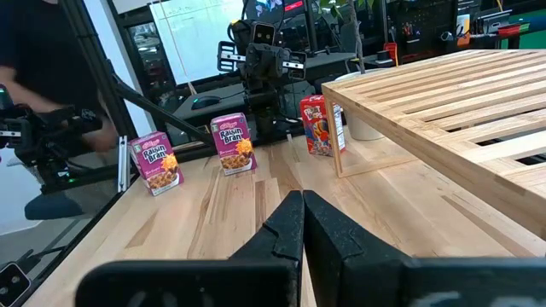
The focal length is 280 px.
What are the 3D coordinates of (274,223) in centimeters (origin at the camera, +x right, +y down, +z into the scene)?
(-0.1, 1.9, 7.5)

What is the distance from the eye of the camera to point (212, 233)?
0.429 metres

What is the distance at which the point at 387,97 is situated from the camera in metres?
0.294

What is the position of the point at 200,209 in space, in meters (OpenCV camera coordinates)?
(-0.142, 0.102, 0.508)

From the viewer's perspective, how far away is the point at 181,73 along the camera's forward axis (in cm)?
381.1

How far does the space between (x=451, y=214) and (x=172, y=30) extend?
158.56 inches

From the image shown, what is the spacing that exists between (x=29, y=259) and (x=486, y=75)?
2.185ft

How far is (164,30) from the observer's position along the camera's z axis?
3.602 metres

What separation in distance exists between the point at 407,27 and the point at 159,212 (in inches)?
132.37

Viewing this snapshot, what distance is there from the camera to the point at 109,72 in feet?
2.271

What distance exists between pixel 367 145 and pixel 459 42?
262.6 cm

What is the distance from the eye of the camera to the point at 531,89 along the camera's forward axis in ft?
0.721

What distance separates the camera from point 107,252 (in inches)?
17.33

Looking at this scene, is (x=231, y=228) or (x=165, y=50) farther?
(x=165, y=50)

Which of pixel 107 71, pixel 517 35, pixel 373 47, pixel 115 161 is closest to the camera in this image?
pixel 107 71

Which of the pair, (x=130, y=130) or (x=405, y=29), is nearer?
(x=130, y=130)

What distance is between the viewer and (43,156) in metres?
0.758

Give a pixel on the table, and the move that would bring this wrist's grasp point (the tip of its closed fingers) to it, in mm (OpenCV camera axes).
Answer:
(153, 226), offset (-229, 110, 376)
